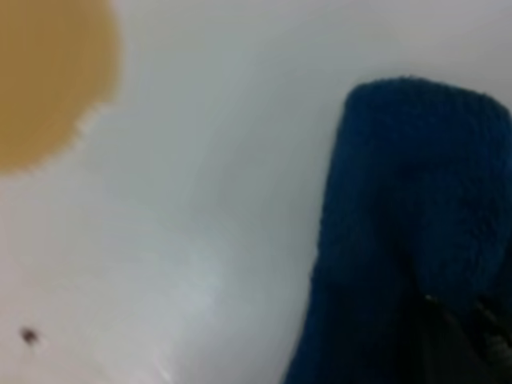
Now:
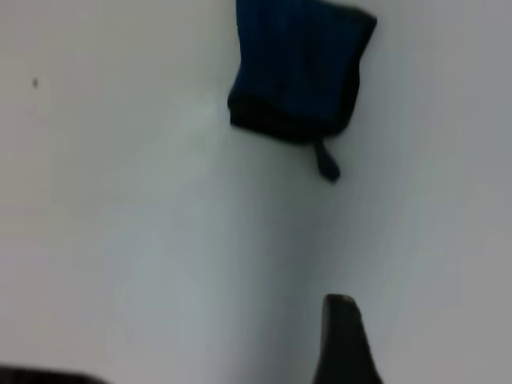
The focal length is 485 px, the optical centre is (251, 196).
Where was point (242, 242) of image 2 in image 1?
out of view
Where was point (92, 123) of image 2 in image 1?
out of view
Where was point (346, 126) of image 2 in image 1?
out of view
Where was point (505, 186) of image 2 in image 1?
out of view
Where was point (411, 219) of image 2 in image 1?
out of view
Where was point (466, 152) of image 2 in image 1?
out of view
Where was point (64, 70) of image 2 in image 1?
[106, 329]
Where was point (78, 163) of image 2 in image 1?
out of view
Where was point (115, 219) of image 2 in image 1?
out of view
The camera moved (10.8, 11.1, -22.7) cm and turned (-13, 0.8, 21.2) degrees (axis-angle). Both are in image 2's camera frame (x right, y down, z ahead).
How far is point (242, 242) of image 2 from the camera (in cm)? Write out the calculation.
Match in image 1: out of view, so can't triangulate
Depth by eye ~ 39.6 cm
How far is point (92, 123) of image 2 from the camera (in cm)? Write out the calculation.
Match in image 1: out of view, so can't triangulate
Depth by eye ~ 37.1 cm
